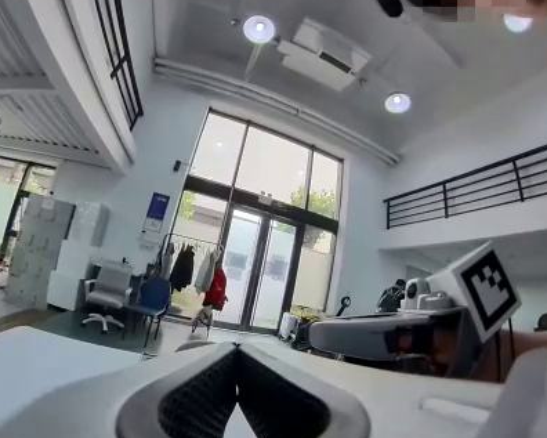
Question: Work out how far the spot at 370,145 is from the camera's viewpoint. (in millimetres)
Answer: 5279 mm

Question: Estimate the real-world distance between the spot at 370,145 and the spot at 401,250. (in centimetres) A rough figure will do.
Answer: 291 cm

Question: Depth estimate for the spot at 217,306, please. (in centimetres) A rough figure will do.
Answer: 312 cm

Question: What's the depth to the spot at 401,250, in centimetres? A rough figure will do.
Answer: 546 cm

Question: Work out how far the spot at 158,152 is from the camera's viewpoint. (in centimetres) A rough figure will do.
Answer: 344 cm

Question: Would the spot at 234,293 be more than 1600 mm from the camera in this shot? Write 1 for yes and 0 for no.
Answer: 1

